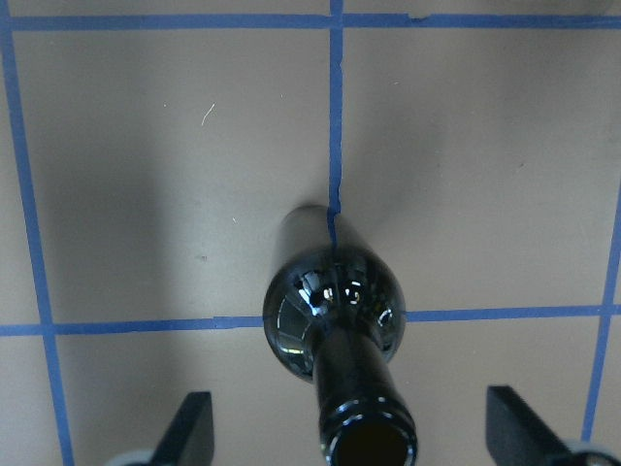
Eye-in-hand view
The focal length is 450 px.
Relative to the camera, the point at (572, 408) sits at a depth of 16.6 inches.
Relative to the camera, the point at (569, 211) sits at a depth of 14.8 inches.
Relative to the camera, the point at (34, 59) sits at a depth of 12.9 inches.
Relative to the camera, the point at (17, 365) sits at a depth of 15.0 inches.
Relative to the camera, the point at (172, 228) sits at a depth of 14.2 inches.
Relative to the camera, the point at (122, 139) sits at a depth of 13.5 inches.
From the viewpoint of this photo, the point at (316, 121) is 13.7 inches away.
The actual distance between the point at (569, 211) and the point at (316, 121) is close to 8.9 inches.
